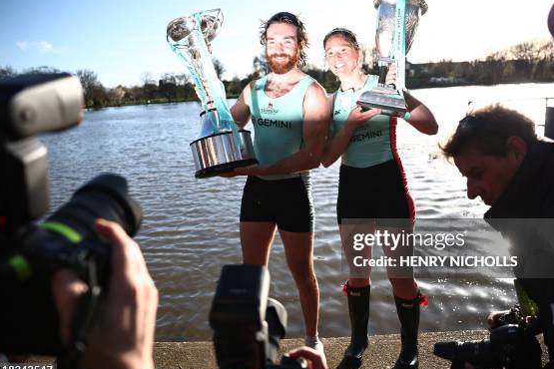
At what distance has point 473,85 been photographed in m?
61.0

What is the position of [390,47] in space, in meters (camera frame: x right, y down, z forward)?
(0.67, -0.81, 2.65)

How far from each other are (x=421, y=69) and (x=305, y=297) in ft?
142

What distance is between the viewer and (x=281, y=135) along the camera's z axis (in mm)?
2814

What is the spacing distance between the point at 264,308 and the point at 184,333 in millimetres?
3131

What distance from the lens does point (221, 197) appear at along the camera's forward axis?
853 cm

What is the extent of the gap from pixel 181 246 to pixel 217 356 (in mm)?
5031

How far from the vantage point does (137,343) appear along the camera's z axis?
0.88 metres

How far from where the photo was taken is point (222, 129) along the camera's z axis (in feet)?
8.58

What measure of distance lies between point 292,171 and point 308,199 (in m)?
0.23

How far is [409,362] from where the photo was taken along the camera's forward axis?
8.87 feet

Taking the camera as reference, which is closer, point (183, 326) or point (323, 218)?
point (183, 326)

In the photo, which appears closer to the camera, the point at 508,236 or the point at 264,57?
the point at 508,236

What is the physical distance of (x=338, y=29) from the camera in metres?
2.85

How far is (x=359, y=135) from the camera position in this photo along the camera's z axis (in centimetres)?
283

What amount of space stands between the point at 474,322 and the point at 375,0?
2.64m

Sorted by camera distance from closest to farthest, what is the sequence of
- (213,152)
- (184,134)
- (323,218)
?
1. (213,152)
2. (323,218)
3. (184,134)

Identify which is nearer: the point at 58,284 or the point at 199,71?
the point at 58,284

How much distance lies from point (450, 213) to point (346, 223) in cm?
404

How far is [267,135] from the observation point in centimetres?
285

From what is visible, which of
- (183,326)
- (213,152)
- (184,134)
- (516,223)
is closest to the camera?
(516,223)

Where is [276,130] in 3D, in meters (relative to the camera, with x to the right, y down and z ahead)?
(-0.01, -0.34, 2.82)

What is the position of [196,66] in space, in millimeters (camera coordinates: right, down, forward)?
(-490, -718, 2766)
